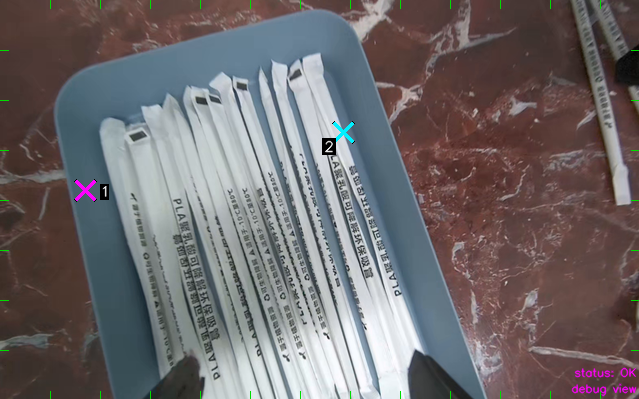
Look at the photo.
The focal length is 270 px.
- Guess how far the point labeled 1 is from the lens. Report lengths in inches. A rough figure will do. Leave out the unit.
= 6
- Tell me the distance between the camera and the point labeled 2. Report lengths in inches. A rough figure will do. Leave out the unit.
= 8
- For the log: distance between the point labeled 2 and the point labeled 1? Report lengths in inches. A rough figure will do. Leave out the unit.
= 7
